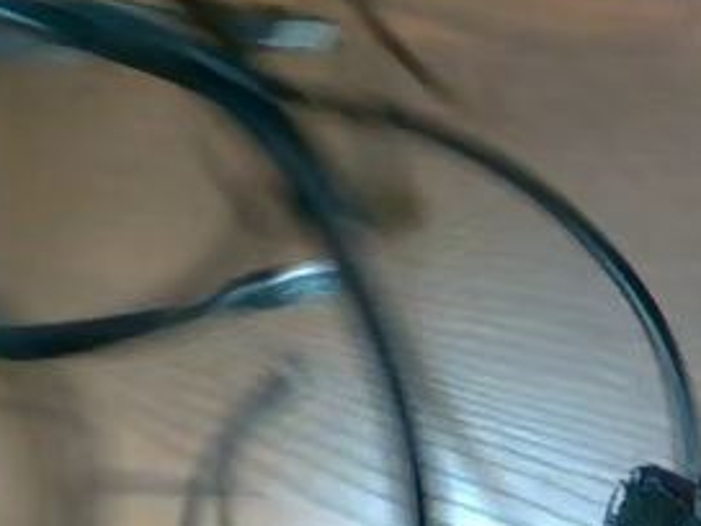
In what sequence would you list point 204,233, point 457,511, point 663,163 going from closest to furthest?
point 663,163
point 457,511
point 204,233

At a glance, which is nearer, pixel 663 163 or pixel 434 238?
pixel 663 163

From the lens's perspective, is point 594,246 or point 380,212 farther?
point 380,212

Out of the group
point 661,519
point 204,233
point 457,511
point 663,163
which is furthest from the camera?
point 204,233

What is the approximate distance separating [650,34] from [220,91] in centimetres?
15.7

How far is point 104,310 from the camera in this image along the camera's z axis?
37.4cm

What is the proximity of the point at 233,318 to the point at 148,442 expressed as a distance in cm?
7.4

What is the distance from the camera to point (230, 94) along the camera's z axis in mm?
340

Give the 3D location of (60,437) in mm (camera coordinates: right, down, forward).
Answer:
(-140, 85, 388)

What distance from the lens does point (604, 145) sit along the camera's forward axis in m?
0.28

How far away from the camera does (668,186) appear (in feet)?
0.89

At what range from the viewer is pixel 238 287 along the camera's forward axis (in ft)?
1.12

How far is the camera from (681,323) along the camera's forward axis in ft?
0.89

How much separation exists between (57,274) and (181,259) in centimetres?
7.6

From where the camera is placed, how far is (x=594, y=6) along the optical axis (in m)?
0.28

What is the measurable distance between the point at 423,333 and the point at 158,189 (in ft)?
0.44

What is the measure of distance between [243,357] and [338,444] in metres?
0.05

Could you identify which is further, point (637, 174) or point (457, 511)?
point (457, 511)

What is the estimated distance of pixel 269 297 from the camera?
334 mm

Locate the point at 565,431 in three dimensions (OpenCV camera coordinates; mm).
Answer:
(66, 54, 286)

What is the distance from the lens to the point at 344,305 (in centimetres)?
32.0

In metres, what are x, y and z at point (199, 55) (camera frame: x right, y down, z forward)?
(-0.064, -0.087, 0.348)

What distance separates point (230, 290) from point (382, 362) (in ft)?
0.23
